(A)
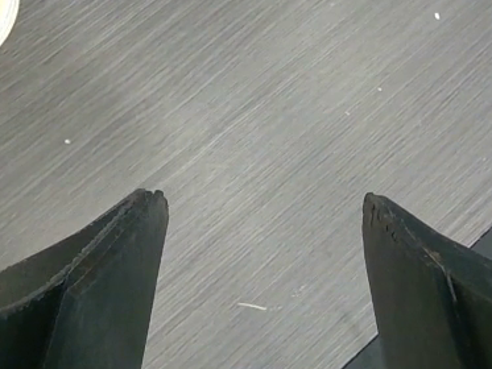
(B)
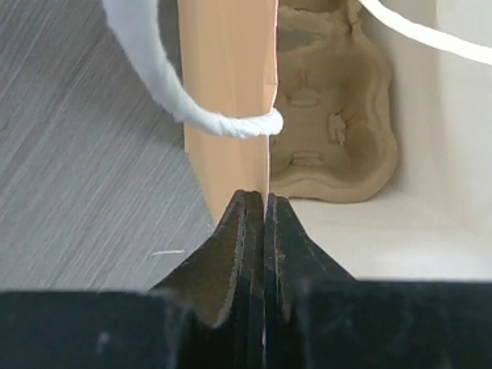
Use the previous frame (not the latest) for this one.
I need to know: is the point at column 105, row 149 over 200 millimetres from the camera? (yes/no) Yes.
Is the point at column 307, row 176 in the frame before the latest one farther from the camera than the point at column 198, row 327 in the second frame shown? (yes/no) Yes.
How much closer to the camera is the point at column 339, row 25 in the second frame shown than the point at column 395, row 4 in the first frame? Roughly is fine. 84 millimetres.
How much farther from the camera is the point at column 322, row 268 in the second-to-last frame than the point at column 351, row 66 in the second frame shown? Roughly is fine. 108 millimetres.
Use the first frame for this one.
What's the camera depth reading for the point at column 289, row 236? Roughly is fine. 413 millimetres.
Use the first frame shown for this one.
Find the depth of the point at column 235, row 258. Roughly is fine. 404 millimetres.
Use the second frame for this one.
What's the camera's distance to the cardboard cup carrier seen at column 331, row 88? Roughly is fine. 333 millimetres.
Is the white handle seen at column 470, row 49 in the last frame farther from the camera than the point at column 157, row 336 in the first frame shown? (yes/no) No.
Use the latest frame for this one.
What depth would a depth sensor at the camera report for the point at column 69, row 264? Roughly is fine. 395 millimetres.
